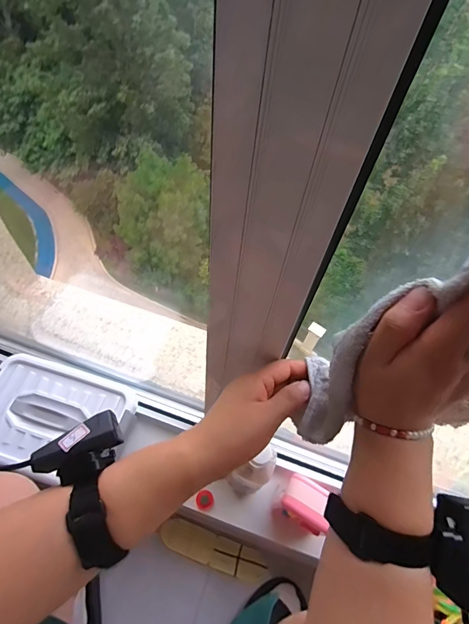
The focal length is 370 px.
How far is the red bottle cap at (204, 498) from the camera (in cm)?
67.0
